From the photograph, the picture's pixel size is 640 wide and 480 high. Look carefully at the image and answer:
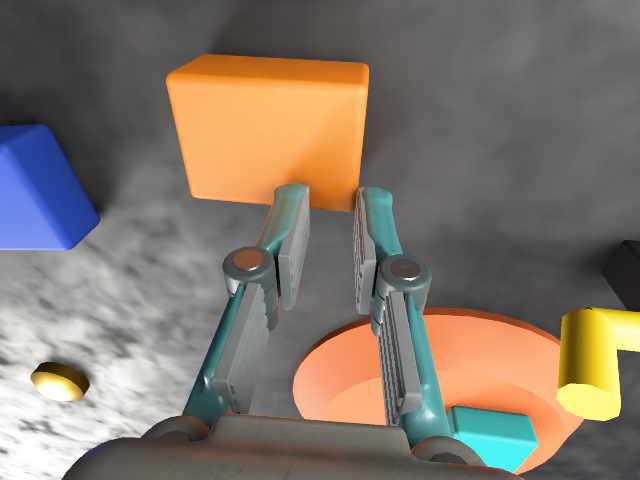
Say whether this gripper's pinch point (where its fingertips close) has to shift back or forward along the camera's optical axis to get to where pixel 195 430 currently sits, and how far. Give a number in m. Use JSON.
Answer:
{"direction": "back", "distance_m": 0.070}

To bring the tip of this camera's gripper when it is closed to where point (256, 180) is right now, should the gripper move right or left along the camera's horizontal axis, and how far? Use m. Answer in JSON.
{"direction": "left", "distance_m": 0.029}

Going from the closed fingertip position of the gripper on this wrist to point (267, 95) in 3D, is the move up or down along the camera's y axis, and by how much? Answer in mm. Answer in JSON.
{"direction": "up", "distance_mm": 46}

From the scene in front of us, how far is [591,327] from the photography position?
0.138 metres

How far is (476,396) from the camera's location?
228 millimetres

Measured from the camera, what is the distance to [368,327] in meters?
0.232

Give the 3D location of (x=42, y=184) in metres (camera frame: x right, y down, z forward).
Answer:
(-0.134, -0.027, 0.174)

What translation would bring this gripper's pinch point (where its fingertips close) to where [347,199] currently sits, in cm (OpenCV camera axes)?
(0.7, -1.3, 0.7)

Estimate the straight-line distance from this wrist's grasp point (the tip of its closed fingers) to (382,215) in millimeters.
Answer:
22

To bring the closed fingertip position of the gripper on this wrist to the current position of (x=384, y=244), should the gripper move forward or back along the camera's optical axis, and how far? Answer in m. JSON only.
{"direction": "back", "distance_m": 0.025}

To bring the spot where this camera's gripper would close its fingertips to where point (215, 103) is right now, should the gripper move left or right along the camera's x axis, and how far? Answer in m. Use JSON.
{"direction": "left", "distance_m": 0.040}

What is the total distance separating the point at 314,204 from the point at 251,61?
60mm

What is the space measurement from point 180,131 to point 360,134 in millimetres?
67

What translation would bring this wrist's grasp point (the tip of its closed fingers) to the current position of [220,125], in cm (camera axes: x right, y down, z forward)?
(-4.0, -3.9, -0.5)

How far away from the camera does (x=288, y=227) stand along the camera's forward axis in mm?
117

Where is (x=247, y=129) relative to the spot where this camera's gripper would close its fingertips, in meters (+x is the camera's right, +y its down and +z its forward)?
(-0.030, -0.037, -0.006)

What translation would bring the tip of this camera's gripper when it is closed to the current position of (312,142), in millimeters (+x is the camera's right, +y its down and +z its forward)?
(-7, -33, -6)

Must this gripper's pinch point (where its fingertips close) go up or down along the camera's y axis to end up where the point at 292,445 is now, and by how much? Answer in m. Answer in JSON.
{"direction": "down", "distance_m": 0.035}

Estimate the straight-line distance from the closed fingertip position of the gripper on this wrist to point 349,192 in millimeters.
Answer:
18

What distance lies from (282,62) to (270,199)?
5.3cm
